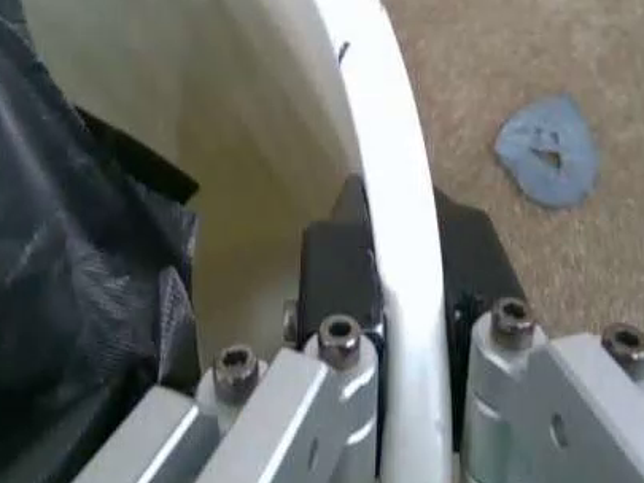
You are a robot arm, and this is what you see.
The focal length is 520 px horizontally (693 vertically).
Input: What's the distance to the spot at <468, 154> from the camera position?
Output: 14.8 inches
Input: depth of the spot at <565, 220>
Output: 13.7 inches
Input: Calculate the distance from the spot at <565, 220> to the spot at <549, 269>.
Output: 1.1 inches
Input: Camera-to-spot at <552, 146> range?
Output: 14.2 inches
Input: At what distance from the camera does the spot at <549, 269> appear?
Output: 13.5 inches
